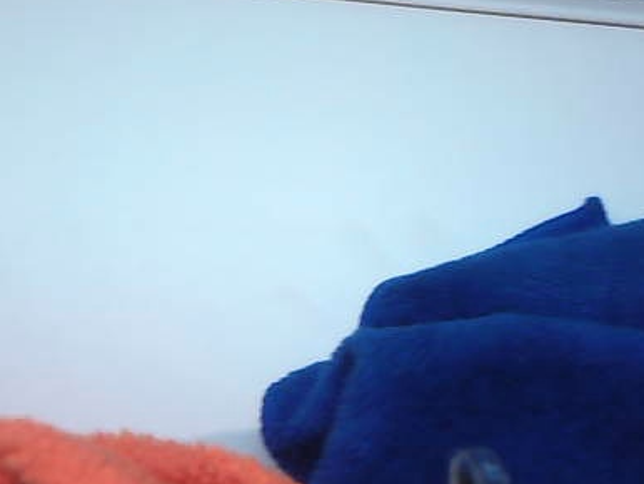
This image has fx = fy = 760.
### How far from the camera would you say the spot at pixel <286, 142> is?
A: 24.8 cm
B: 36.6 cm
A

### What's the spatial distance between the spot at pixel <566, 366> and the spot at pixel <242, 266>?
A: 4.5 cm
B: 9.8 cm
B

### How far from the camera would you say the spot at pixel <566, 366> is?
A: 18.0 cm
B: 10.2 cm
A

### Tell me if the spot at pixel <286, 281> is beyond 30 cm from the camera.
A: Yes
B: No
B

### Which object lies further away from the lens, the spot at pixel <274, 199> or the spot at pixel <292, 433>?
A: the spot at pixel <292, 433>
B: the spot at pixel <274, 199>
B

### distance from the spot at pixel <286, 142> to the spot at pixel <286, 281>?
A: 4.9 cm
B: 7.0 cm
A

### quick q: the spot at pixel <82, 334> under 10 cm from the cam?
A: Yes
B: No
B

